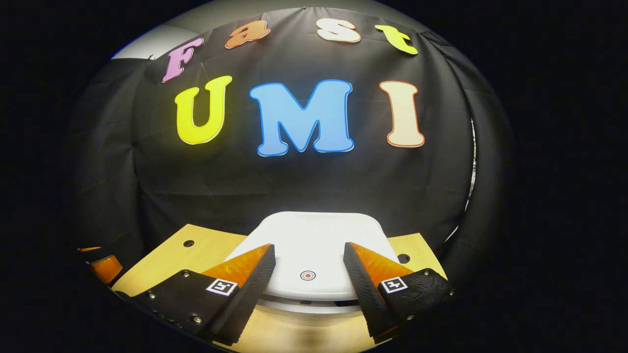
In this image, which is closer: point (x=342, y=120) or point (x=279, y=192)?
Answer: point (x=342, y=120)
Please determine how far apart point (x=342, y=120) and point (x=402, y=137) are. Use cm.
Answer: 23.5
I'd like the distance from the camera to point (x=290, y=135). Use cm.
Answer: 48.2
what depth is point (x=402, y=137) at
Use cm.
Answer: 48.3
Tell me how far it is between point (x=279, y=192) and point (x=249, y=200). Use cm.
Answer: 13.0
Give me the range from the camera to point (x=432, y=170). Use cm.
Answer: 51.3
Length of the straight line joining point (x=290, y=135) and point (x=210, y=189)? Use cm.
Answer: 40.9
